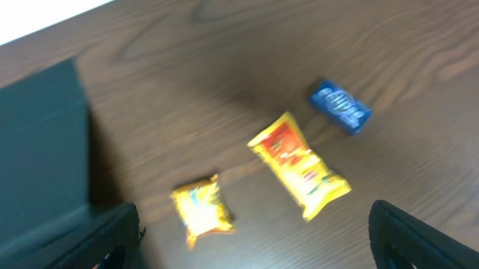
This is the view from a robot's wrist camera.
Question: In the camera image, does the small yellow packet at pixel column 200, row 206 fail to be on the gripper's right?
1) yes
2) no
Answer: 1) yes

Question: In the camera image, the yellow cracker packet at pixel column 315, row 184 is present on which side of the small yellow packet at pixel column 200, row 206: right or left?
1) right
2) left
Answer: 1) right

